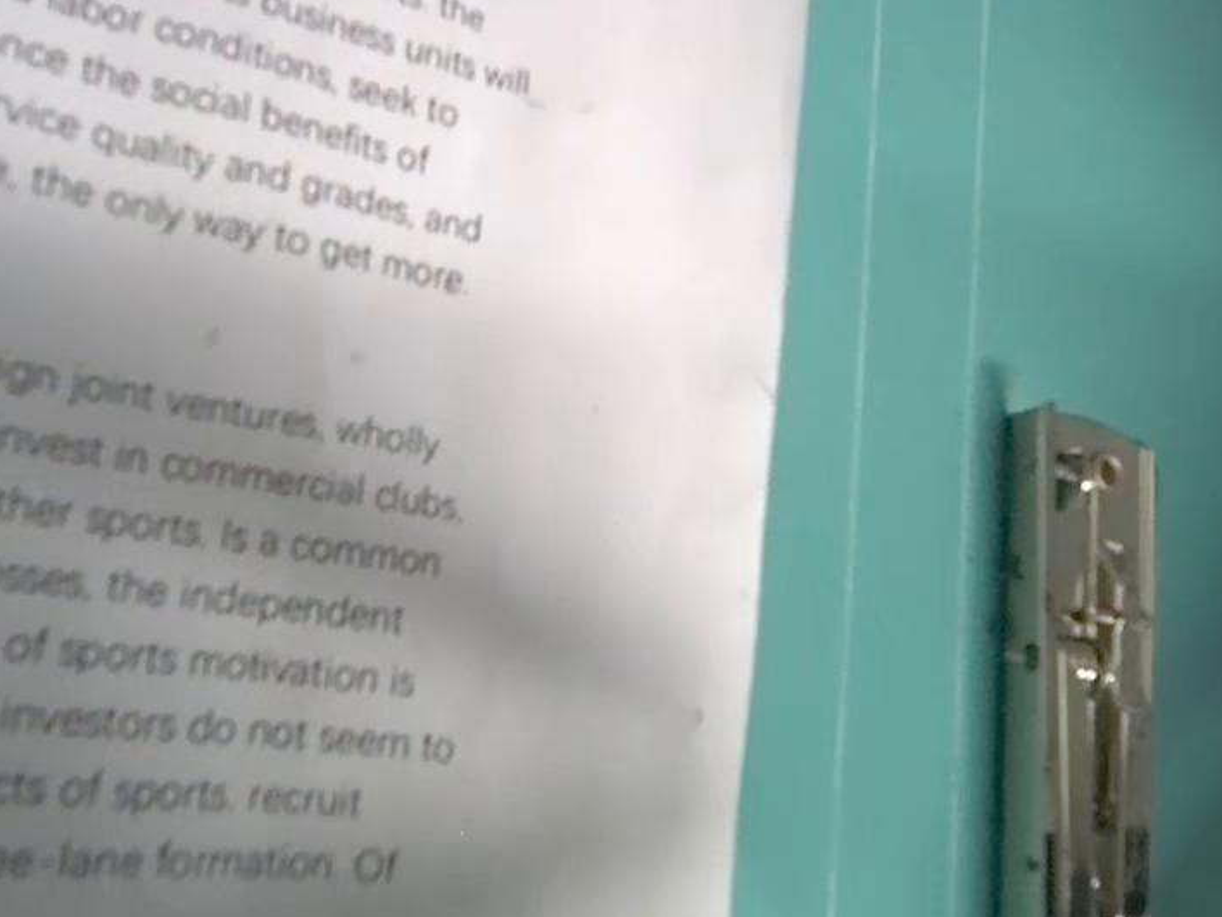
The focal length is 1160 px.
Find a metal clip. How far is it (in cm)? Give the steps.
Location: (1079, 548)
Endpoints: (1005, 760), (1150, 762)
Apparent span = √((1150 − 1005)² + (762 − 760)²) = 145 px
Actual span ≈ 2.0 cm
Distance from the camera = focal length × actual span / apparent span = 1160 × 2.0 / 145 = 16.0 cm
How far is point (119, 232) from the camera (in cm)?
10.9
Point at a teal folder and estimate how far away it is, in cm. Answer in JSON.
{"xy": [1205, 187], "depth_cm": 18.8}
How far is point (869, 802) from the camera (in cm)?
14.2
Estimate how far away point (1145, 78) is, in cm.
18.4
